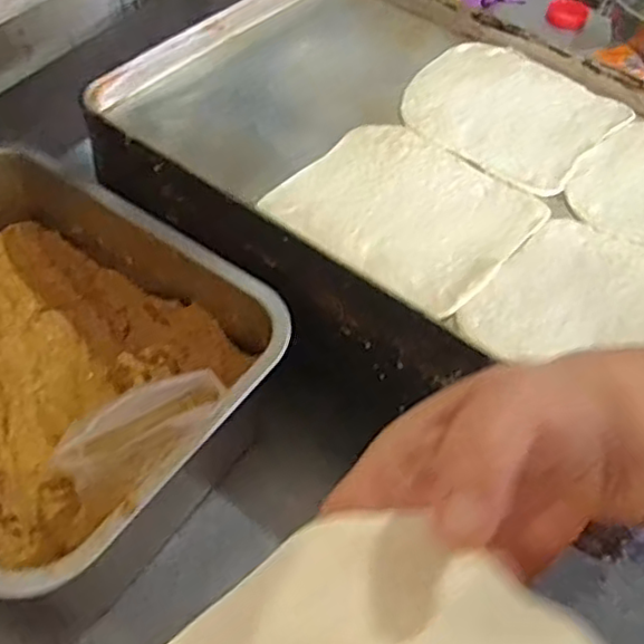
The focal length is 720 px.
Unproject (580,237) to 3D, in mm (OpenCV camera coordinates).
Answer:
(224, -73, 604)

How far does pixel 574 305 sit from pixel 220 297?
281 mm

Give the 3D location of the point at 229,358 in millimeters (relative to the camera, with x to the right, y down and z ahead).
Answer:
(-74, 29, 603)

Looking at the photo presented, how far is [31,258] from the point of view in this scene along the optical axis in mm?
670

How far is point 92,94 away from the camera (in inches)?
25.56

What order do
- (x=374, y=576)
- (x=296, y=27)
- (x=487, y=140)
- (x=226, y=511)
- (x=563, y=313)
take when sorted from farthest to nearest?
(x=296, y=27) > (x=487, y=140) > (x=226, y=511) > (x=563, y=313) > (x=374, y=576)

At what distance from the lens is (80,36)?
1.04 meters

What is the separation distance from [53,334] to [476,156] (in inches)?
16.06

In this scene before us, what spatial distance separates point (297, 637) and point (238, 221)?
0.41 m

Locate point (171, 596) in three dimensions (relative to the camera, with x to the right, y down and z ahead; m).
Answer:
(-0.115, 0.211, 0.592)

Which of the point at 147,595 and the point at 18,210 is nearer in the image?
the point at 147,595

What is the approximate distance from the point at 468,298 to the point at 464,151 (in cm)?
17.8

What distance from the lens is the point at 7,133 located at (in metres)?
0.99

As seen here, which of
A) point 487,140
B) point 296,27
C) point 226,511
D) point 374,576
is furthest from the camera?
point 296,27

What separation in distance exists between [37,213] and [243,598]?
0.58m

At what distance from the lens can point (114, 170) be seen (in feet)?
2.22

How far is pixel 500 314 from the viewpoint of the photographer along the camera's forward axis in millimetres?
548

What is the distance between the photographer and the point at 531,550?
0.26m

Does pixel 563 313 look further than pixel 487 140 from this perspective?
No

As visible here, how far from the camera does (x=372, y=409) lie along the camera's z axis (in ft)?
2.11

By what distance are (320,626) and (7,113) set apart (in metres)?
0.95

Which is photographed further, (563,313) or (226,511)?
(226,511)

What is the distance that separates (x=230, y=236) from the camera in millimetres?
599
